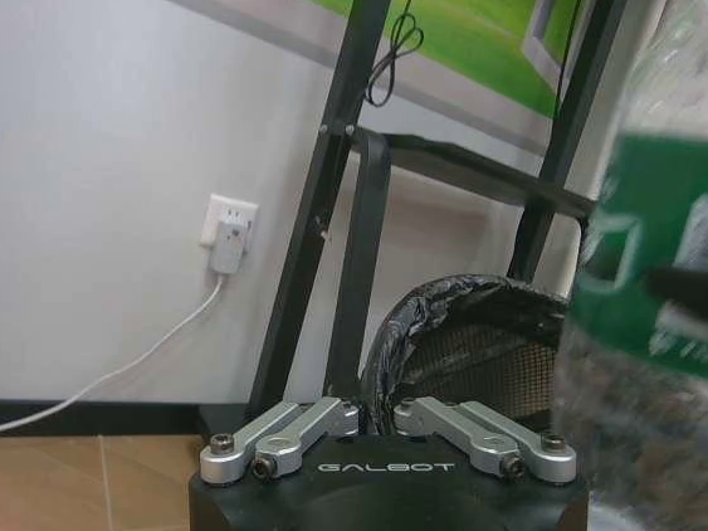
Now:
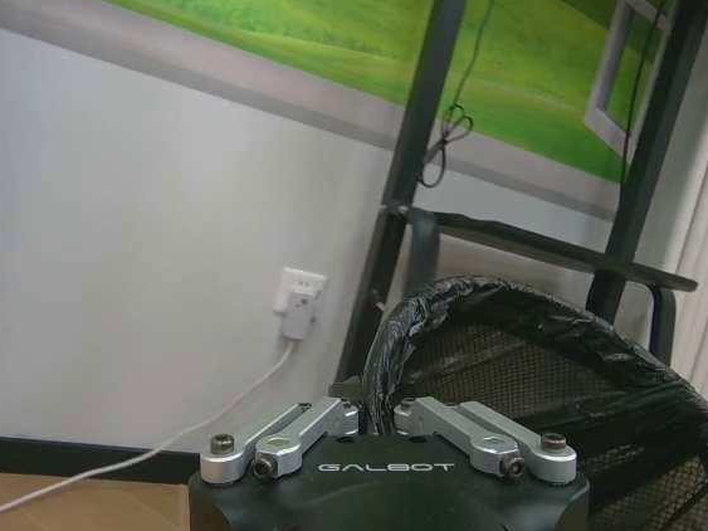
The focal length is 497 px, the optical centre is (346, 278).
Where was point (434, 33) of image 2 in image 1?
out of view
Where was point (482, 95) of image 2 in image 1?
[425, 11]
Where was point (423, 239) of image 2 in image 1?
[373, 163]
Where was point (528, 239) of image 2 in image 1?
[480, 165]
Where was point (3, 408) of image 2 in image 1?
out of view
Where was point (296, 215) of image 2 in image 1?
[224, 135]
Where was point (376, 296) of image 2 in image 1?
[319, 224]
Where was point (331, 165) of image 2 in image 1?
[263, 79]
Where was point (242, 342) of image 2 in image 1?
[165, 279]
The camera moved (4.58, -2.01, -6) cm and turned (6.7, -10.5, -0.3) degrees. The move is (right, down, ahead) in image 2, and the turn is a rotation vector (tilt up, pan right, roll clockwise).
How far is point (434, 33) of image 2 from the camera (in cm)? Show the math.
In image 1: out of view, so can't triangulate
Depth by eye ≈ 77.4 cm
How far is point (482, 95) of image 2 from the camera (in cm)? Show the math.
In image 1: (425, 11)
Lens distortion: small
Corrected for the turn = (425, 11) rotated by (-6.7, 10.5, 0.3) degrees = (516, 72)
Shift in x = 516 − 482 = 34 px
Pixels from centre = 516 − 346 = 170 px
Depth = (focal length × move right − pixels from centre × move ahead) ÷ shift = (497 × 4.58 − 170 × (-6)) ÷ 34 = (2276.26 − (-1020)) ÷ 34 = 3296.26 ÷ 34 = 96.9 cm
